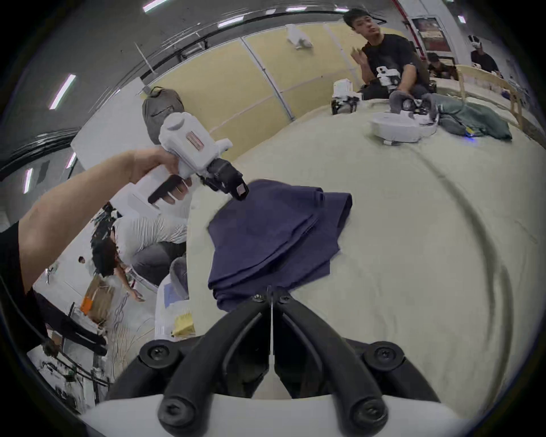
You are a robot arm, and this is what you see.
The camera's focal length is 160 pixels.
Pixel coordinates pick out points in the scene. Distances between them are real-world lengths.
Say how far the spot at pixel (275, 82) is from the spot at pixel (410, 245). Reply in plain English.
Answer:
Straight-line distance, the spot at pixel (275, 82) to the spot at pixel (410, 245): 1.517 m.
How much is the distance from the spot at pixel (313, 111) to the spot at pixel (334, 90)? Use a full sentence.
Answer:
The distance separating the spot at pixel (313, 111) and the spot at pixel (334, 90) is roughly 0.426 m.
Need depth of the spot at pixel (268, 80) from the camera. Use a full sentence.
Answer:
The range from the camera to the spot at pixel (268, 80) is 1.041 m.
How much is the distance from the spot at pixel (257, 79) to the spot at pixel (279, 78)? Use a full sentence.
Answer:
A straight line from the spot at pixel (257, 79) to the spot at pixel (279, 78) would be 0.200 m long.
